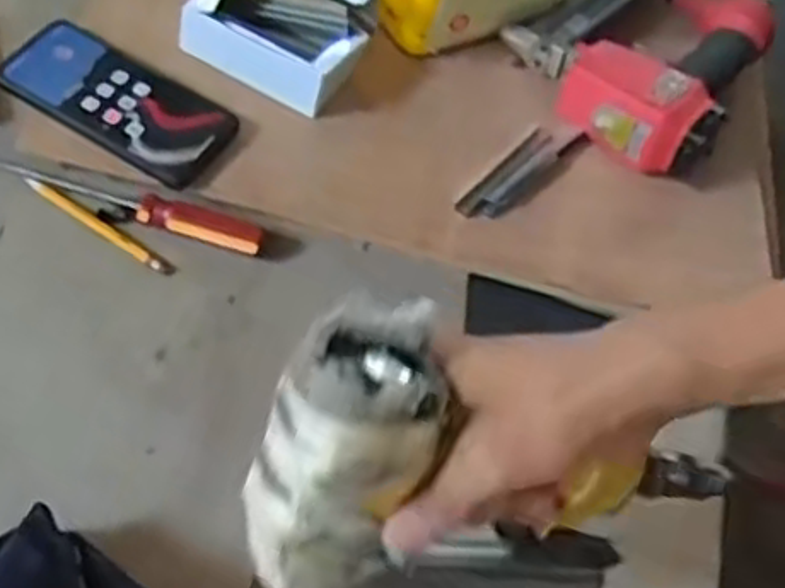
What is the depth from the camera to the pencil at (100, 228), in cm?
70.2
